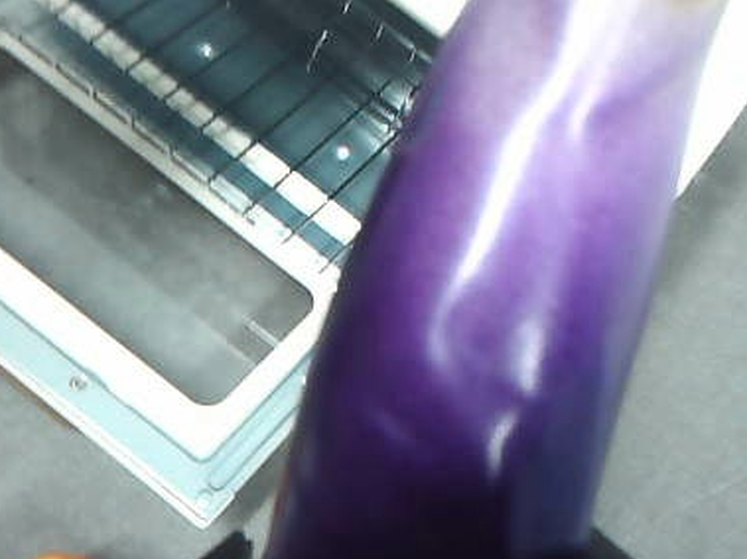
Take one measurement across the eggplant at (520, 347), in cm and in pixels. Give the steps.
Actual span ~ 3.2 cm
Opposite edges: (329, 309), (629, 370)
Span in pixels = sqrt((629 - 329)**2 + (370 - 309)**2) = 306 px
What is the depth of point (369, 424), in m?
0.09
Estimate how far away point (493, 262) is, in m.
0.08
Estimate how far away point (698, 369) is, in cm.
56.3
